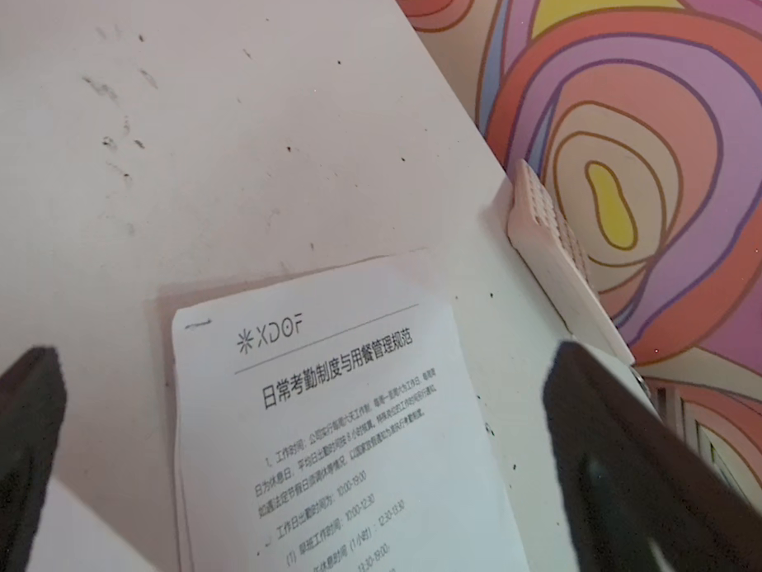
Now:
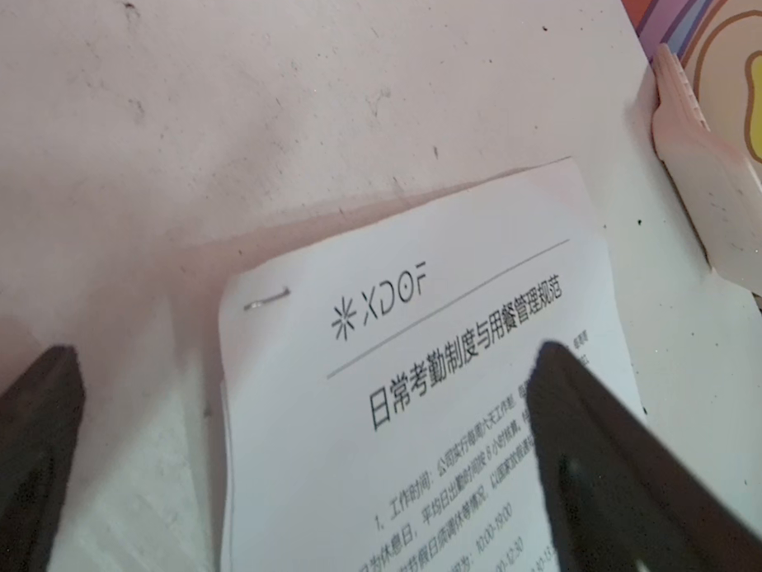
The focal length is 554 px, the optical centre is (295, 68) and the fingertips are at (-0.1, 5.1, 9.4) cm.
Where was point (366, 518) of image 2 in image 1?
[260, 458]
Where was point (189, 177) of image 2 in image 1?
[155, 262]
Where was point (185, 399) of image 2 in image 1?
[155, 375]
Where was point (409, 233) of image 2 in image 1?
[289, 294]
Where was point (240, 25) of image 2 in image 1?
[185, 179]
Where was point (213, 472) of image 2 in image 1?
[169, 417]
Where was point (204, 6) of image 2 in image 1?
[165, 170]
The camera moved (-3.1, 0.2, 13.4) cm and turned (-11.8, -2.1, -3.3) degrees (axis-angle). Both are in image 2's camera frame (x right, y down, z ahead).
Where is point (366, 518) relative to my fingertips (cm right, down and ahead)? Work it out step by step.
Match in image 1: (260, 458)
Lens distortion: small
With the camera's turn undone = (260, 458) rotated by (11.8, 2.1, 3.3) degrees = (266, 305)
Disparity in y = 305 - 518 = -213 px
Pixels from centre = 305 - 68 = 237 px
Depth = (focal length * move down - pixels from centre * move ahead) / disparity = (554 * 0.2 - 237 * 13.4) / (-213) = (110.8 - 3175.8) / (-213) = -3065 / (-213) = 14.4 cm
Right of the camera: about 1.8 cm
Down from the camera: about 11.0 cm
Offset = (right, down, depth) - fingertips = (1.8, 11.0, 14.4) - (-0.1, 5.1, 9.4) = (1.9, 5.9, 5.0) cm
Between the fingers? no
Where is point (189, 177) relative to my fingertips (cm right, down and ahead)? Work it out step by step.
Match in image 1: (155, 262)
Lens distortion: small, but non-square pixels can throw off triangulation
Estimated depth: about 12.6 cm
Right of the camera: about -2.4 cm
Down from the camera: about 2.3 cm
Offset = (right, down, depth) - fingertips = (-2.4, 2.3, 12.6) - (-0.1, 5.1, 9.4) = (-2.3, -2.8, 3.2) cm
Between the fingers? no
